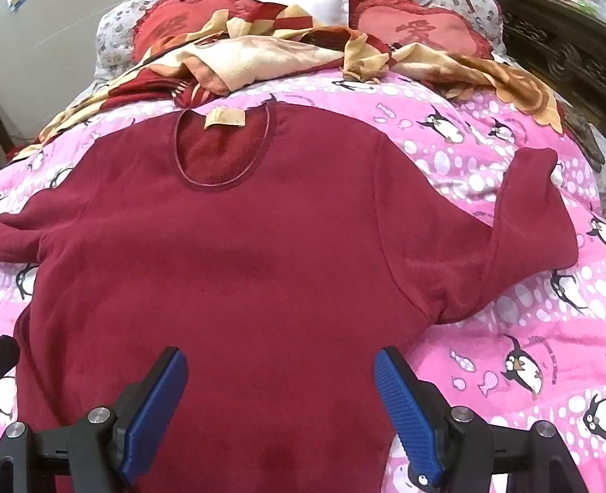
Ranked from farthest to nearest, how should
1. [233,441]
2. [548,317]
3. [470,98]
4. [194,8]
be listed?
1. [194,8]
2. [470,98]
3. [548,317]
4. [233,441]

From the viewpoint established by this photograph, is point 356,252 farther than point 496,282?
Yes

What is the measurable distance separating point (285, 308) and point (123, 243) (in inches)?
6.23

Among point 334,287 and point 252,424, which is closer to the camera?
point 252,424

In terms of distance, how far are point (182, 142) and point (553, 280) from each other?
400 mm

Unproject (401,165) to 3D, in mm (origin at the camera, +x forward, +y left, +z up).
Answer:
(272, -89, 74)

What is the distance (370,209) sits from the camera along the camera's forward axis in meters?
0.254

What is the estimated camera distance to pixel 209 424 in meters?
0.168

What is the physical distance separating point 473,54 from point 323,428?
0.892 metres

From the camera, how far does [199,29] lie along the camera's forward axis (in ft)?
1.920

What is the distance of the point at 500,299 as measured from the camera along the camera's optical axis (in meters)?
0.233

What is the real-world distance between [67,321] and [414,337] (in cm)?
27.6

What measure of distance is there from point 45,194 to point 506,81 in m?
0.695

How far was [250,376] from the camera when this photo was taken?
0.614 feet

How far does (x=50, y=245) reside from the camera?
247mm

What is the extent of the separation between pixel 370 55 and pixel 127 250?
1.333ft

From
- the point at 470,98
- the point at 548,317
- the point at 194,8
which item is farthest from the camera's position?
the point at 194,8

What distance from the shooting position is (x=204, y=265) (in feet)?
0.773

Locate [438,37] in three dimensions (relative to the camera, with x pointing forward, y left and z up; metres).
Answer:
(0.646, -0.364, 0.554)

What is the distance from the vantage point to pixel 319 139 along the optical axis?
281 mm

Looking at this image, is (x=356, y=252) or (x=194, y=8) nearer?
(x=356, y=252)

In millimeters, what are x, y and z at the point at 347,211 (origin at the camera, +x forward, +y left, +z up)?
(254, -36, 29)

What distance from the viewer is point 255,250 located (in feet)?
0.787
